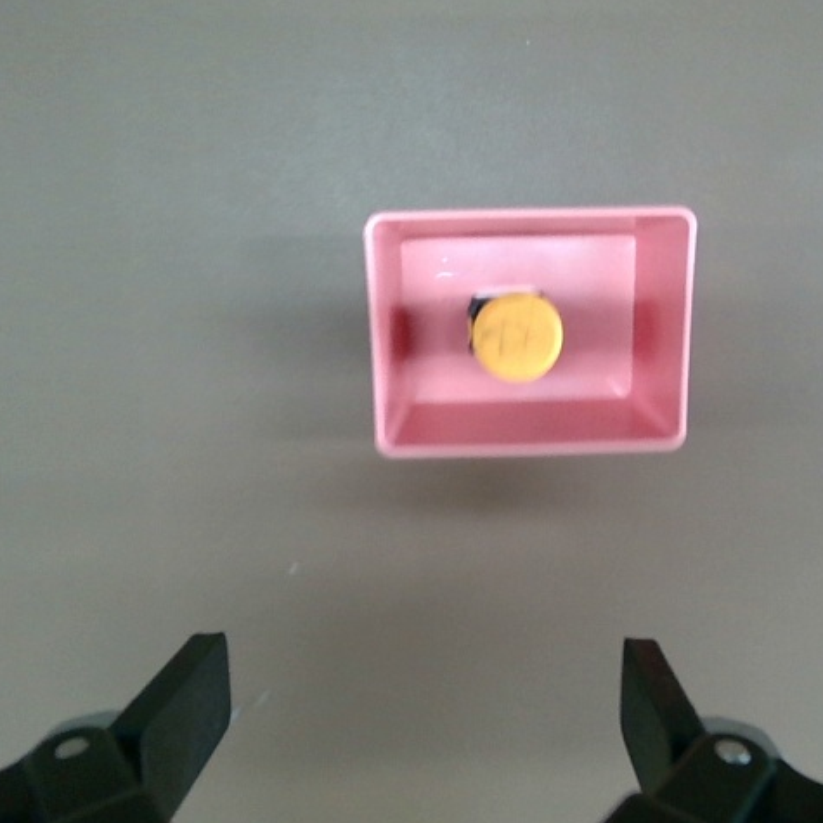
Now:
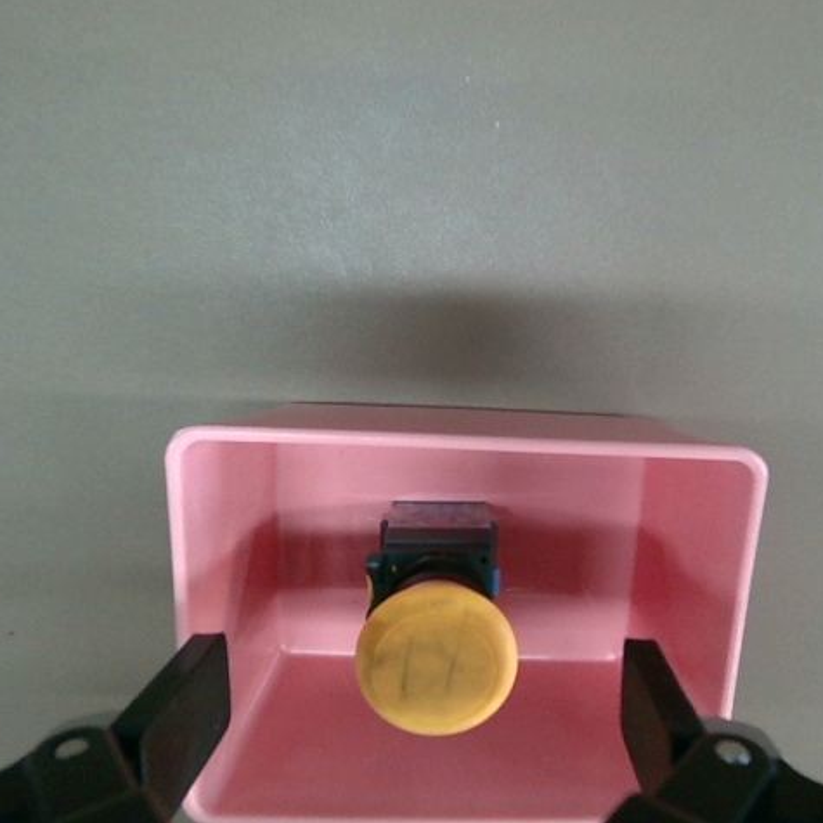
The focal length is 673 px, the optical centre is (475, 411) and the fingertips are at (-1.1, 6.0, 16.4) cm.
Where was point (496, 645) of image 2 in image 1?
[549, 322]
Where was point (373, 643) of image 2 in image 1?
[482, 323]
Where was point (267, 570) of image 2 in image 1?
[401, 341]
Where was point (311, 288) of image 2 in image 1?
[417, 158]
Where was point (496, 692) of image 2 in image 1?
[551, 351]
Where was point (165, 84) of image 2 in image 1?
[319, 31]
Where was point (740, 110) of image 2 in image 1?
[682, 18]
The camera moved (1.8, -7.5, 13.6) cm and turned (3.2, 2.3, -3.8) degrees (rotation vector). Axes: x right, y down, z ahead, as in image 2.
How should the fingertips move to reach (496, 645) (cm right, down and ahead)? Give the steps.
In image 1: (549, 322)
Lens distortion: small
With the camera's turn undone = (549, 322) rotated by (-3.2, -2.3, 3.8) degrees = (526, 364)
Parallax in y = 364 - 645 = -281 px
Pixels from centre = 364 - 411 = -47 px
Depth = (focal length × move down - pixels from centre × move ahead) / parallax = (673 × (-7.5) - (-47) × 13.6) / (-281) = (-5047.5 - (-639.2)) / (-281) = -4408.3 / (-281) = 15.7 cm
Right of the camera = (x - centre x) × depth / focal length = (496 - 475) × 15.7 / 673 = 0.5 cm
Down from the camera = (y - centre y) × depth / focal length = (645 - 411) × 15.7 / 673 = 5.5 cm
Offset = (right, down, depth) - fingertips = (0.5, 5.5, 15.7) - (-1.1, 6.0, 16.4) = (1.6, -0.5, -0.7) cm
Would the fingertips close on that exact spot? yes
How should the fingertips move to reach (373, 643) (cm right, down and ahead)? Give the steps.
In image 1: (482, 323)
Lens distortion: small
With the camera's turn undone = (482, 323) rotated by (-3.2, -2.3, 3.8) degrees = (460, 361)
Parallax in y = 361 - 643 = -282 px
Pixels from centre = 361 - 411 = -50 px
Depth = (focal length × move down - pixels from centre × move ahead) / parallax = (673 × (-7.5) - (-50) × 13.6) / (-282) = (-5047.5 - (-680)) / (-282) = -4367.5 / (-282) = 15.5 cm
Right of the camera = (x - centre x) × depth / focal length = (373 - 475) × 15.5 / 673 = -2.3 cm
Down from the camera = (y - centre y) × depth / focal length = (643 - 411) × 15.5 / 673 = 5.3 cm
Offset = (right, down, depth) - fingertips = (-2.3, 5.3, 15.5) - (-1.1, 6.0, 16.4) = (-1.2, -0.7, -0.9) cm
Would the fingertips close on that exact spot? yes
